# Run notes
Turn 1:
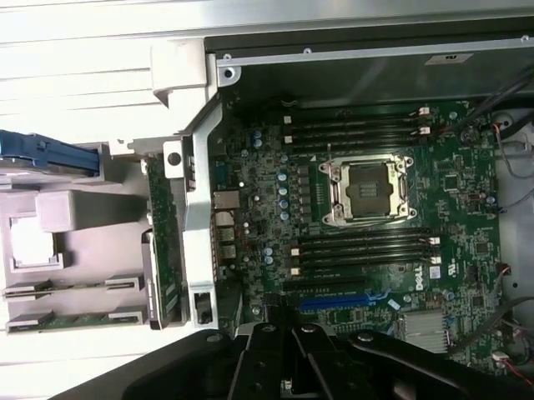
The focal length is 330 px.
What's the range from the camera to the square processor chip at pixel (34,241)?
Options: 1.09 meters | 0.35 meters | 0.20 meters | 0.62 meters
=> 0.35 meters
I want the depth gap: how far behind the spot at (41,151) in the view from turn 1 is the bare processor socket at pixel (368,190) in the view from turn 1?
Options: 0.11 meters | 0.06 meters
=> 0.11 meters
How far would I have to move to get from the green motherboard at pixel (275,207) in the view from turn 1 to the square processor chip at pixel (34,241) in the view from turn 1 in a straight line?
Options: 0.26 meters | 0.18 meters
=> 0.26 meters
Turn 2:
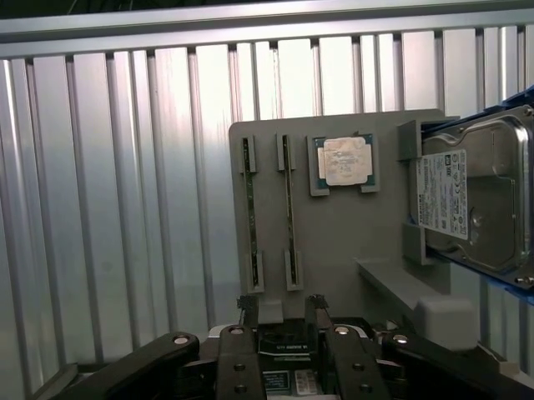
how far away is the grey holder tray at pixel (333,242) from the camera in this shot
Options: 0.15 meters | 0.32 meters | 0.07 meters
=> 0.32 meters
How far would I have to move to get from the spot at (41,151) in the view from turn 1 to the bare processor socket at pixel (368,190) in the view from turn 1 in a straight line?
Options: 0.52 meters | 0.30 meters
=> 0.30 meters
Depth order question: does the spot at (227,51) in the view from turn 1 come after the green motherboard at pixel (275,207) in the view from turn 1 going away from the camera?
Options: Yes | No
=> No
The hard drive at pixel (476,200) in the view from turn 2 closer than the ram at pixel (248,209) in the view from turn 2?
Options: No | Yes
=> Yes
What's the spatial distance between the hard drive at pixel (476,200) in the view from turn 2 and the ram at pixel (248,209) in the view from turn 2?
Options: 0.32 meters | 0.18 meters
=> 0.18 meters
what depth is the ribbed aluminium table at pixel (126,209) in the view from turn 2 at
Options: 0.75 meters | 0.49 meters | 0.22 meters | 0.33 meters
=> 0.33 meters
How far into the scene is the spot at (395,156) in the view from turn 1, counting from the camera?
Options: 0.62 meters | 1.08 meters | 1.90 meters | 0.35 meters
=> 0.35 meters
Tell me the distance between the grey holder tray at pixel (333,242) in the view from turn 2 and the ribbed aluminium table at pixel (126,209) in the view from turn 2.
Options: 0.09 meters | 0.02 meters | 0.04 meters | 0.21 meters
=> 0.21 meters
